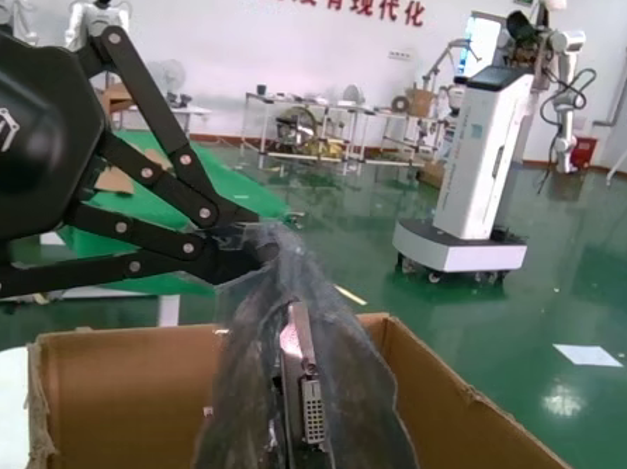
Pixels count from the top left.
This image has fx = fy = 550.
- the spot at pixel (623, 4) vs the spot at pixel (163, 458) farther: spot at pixel (623, 4)
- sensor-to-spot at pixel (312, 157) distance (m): 5.77
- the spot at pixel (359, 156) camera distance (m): 6.24
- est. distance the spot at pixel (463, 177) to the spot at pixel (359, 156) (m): 3.24
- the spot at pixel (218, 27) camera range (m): 5.95
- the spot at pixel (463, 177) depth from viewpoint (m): 3.06
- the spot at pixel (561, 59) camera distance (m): 2.89
